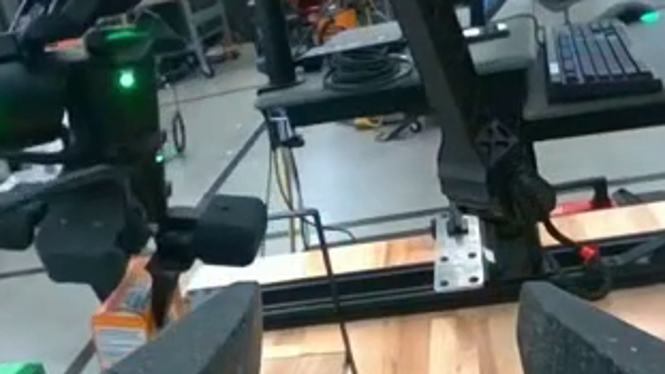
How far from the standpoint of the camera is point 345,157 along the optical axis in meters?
3.903

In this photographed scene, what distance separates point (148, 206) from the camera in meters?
0.449

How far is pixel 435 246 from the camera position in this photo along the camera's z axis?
0.815 metres

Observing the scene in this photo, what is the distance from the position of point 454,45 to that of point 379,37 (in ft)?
2.302

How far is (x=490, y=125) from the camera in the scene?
2.065 ft

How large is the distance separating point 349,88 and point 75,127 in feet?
2.379

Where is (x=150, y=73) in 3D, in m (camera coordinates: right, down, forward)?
(-0.112, -0.070, 0.427)

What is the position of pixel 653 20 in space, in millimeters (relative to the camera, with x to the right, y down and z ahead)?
(639, -332, 1380)

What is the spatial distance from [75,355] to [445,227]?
2114 millimetres

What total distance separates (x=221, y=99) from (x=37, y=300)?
2.821 meters

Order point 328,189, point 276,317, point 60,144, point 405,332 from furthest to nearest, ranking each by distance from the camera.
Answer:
point 328,189
point 276,317
point 405,332
point 60,144

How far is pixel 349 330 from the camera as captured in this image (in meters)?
0.703

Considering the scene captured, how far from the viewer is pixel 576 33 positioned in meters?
1.326

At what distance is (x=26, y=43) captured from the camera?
0.383 m

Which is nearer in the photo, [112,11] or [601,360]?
[601,360]

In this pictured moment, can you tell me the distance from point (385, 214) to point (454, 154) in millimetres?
2449

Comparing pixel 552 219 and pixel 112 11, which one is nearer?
pixel 112 11

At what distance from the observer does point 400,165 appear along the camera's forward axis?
3575 millimetres

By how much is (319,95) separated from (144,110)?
722 mm

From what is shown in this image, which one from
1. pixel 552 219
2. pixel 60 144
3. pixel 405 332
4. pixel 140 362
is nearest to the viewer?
pixel 140 362

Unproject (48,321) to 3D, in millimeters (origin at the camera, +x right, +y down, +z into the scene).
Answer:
(-1171, 555, 2834)

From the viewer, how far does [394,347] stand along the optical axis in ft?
2.158

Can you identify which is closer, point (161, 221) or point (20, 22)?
point (20, 22)
